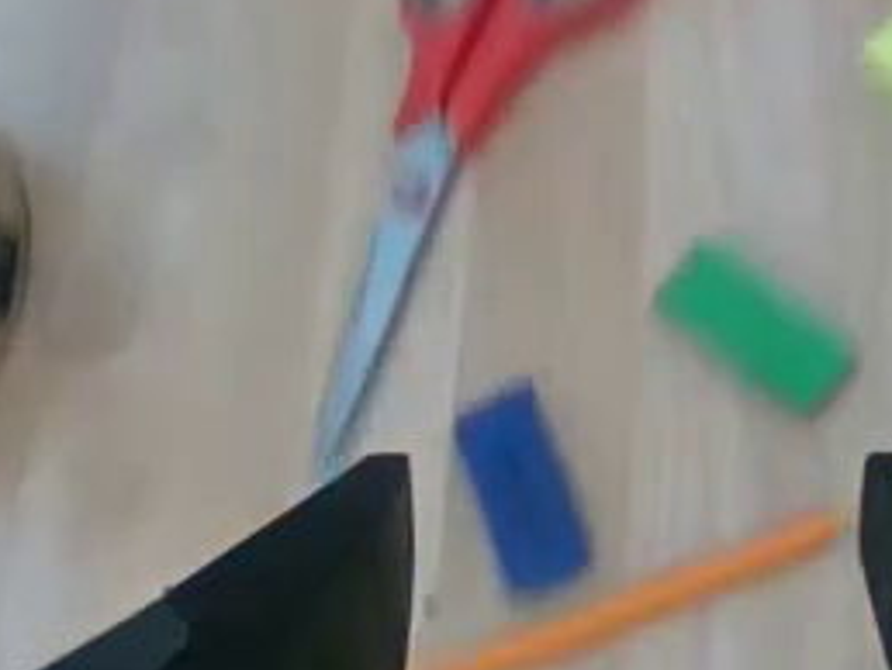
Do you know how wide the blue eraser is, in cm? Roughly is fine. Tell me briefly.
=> The estimated width of the blue eraser is 2 cm.
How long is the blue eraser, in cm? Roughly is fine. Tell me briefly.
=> End to end, the blue eraser spans about 5 cm.
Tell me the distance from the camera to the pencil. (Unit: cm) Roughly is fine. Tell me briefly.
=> The camera is separated from the pencil by 25 cm.
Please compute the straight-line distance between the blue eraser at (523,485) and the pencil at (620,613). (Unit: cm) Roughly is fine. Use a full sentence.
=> The real-world distance between the blue eraser and the pencil is approximately 4 cm.
